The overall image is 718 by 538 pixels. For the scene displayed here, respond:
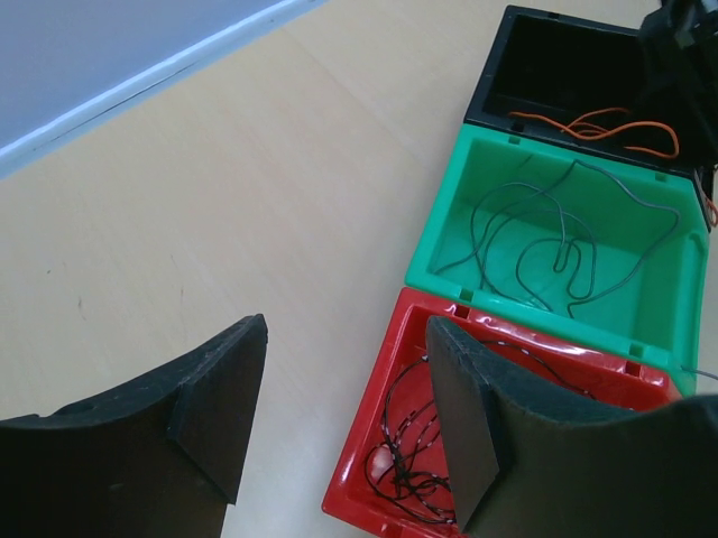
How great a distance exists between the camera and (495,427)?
7.2 cm

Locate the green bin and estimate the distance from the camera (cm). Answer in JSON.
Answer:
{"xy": [445, 209], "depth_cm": 26.0}

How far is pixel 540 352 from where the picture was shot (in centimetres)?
22.5

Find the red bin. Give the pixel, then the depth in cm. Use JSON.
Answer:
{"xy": [366, 432], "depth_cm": 21.4}

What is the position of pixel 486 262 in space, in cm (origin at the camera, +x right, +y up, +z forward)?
(9.1, 0.9, 32.3)

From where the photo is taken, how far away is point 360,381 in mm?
297

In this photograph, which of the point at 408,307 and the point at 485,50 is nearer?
the point at 408,307

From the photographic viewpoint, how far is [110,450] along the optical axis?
0.190ft

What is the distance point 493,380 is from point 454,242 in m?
0.251

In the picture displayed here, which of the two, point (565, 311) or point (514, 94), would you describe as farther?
point (514, 94)

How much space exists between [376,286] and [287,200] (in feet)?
0.344

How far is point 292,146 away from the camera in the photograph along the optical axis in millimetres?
379

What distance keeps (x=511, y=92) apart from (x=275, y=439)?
1.085ft

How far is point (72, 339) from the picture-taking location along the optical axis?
0.321m

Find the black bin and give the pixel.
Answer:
(504, 71)

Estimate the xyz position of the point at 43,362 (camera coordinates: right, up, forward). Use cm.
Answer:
(-23.2, -6.3, 31.5)

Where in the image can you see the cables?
[406, 479]

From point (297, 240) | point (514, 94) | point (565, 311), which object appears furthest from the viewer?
point (514, 94)

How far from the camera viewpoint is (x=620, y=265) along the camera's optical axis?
1.030 ft

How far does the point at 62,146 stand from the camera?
397 mm

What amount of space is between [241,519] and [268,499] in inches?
0.77
